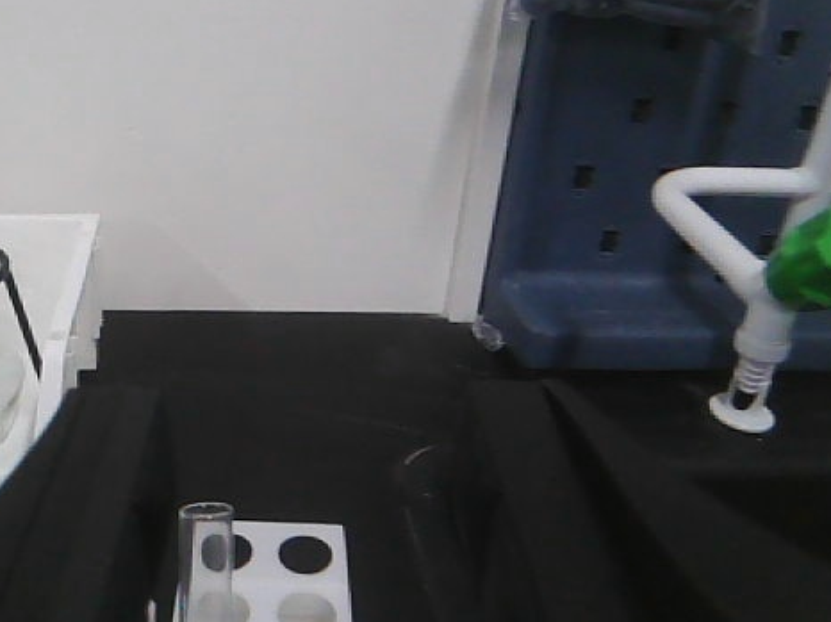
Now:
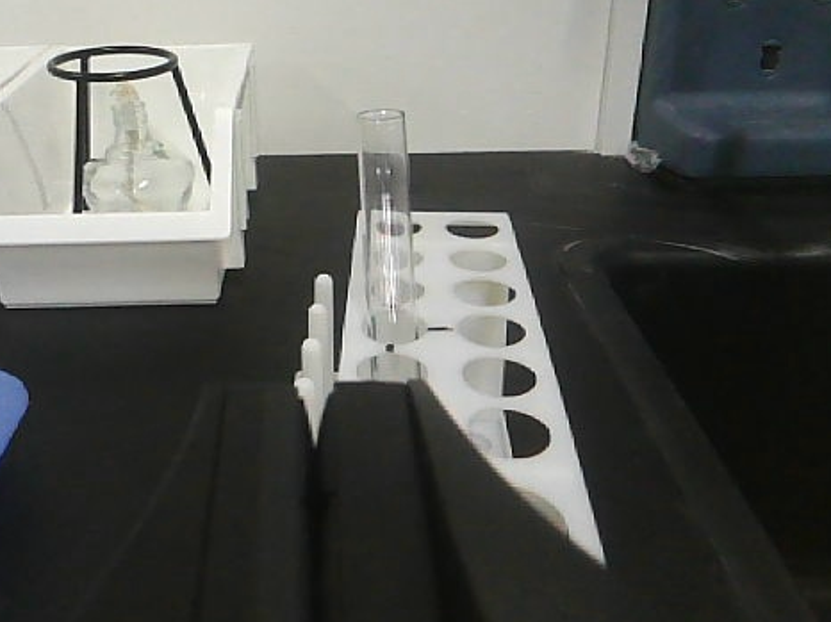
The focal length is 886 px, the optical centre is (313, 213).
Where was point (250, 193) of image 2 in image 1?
[90, 367]
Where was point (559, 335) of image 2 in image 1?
[393, 595]
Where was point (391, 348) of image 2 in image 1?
out of view
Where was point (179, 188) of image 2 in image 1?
[4, 398]
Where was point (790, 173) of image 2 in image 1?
[623, 369]
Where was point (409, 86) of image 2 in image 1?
[264, 246]
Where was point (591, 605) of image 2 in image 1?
on the gripper
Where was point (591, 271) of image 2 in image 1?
[430, 497]
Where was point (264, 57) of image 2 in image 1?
[114, 212]
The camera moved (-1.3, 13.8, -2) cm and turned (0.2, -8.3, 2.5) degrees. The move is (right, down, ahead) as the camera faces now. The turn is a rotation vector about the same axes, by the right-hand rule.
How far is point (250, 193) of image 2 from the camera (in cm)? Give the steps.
Match in image 1: (90, 367)
Lens distortion: small
Corrected for the turn = (90, 367) rotated by (-0.2, 8.3, -2.5) degrees = (229, 373)
Disparity in y = 373 - 193 = 180 px
Pixels from centre = 373 - 213 = 160 px
Depth = (focal length * move down - pixels from centre * move ahead) / disparity = (886 * 13.8 - 160 * (-2)) / 180 = (12226.8 - (-320)) / 180 = 12546.8 / 180 = 69.7 cm
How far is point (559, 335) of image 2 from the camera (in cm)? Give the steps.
Match in image 1: (393, 595)
Lens distortion: small
Corrected for the turn = (393, 595) rotated by (-0.2, 8.3, -2.5) degrees = (543, 602)
Disparity in y = 602 - 335 = 267 px
Pixels from centre = 602 - 213 = 389 px
Depth = (focal length * move down - pixels from centre * move ahead) / disparity = (886 * 13.8 - 389 * (-2)) / 267 = (12226.8 - (-778)) / 267 = 13004.8 / 267 = 48.7 cm
